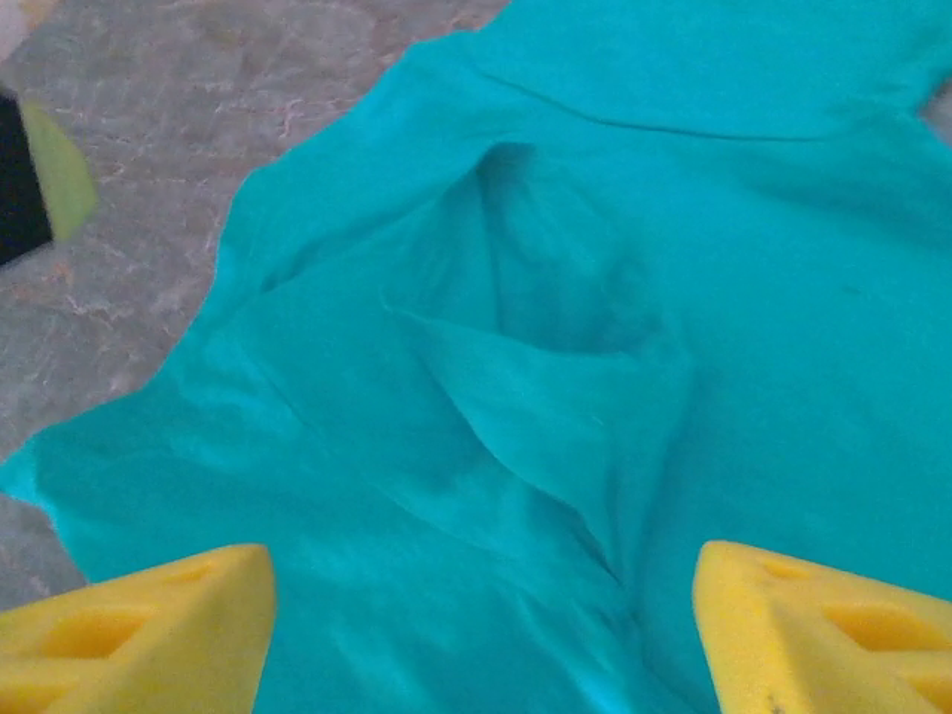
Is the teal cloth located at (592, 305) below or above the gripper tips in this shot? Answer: Above.
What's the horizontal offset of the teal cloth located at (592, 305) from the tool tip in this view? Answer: 0.039 m right.
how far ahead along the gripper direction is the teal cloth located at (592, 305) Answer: Roughly 0.126 m.
